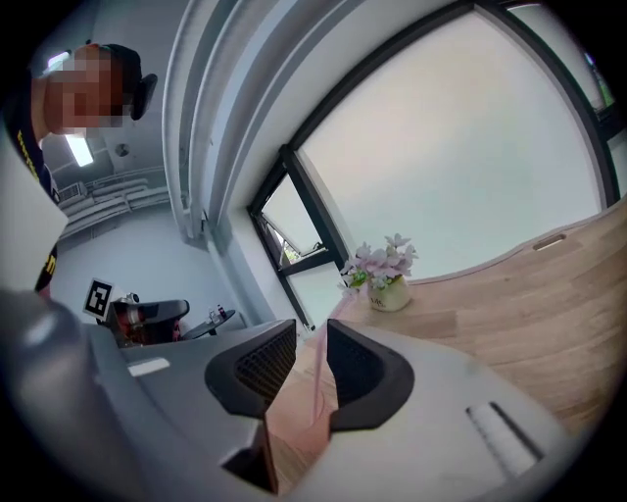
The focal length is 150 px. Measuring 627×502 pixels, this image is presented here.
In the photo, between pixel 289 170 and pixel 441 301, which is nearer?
pixel 441 301

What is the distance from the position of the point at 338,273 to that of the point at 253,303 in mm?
1423

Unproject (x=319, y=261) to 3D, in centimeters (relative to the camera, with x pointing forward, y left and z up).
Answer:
(114.6, -4.9, -9.9)

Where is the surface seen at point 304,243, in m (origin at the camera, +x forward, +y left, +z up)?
(1.561, 0.099, 0.052)

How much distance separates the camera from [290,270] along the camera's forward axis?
150.1cm

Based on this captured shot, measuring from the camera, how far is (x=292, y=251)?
182.1 cm

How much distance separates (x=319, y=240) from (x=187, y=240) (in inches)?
84.01

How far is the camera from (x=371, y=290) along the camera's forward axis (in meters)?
0.38

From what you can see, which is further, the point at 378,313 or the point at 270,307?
the point at 270,307

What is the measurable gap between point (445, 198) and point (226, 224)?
6.428 ft

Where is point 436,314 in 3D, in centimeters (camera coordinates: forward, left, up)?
(25.3, -26.7, -14.3)

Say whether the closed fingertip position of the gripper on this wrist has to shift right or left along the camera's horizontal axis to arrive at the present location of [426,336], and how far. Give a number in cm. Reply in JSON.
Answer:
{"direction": "right", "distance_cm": 22.2}

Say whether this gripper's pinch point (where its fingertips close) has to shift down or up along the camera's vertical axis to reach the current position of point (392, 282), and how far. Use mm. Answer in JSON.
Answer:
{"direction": "down", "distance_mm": 34}

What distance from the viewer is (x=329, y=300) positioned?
51.14 inches

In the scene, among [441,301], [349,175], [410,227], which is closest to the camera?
[441,301]

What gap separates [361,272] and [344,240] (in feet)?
2.19

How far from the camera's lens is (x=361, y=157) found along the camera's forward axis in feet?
2.44

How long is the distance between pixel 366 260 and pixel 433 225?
553 mm

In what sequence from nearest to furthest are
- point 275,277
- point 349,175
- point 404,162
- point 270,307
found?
point 404,162, point 349,175, point 270,307, point 275,277

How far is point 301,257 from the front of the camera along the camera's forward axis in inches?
71.42

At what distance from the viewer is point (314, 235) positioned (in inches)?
53.84

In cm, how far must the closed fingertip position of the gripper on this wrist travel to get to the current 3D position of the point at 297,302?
166.1

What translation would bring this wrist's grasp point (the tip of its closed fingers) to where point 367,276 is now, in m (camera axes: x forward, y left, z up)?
(0.257, -0.146, -0.020)

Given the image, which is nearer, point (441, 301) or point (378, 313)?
point (441, 301)

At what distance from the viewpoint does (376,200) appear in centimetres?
78.1

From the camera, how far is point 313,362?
306 mm

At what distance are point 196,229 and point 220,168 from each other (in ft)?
3.78
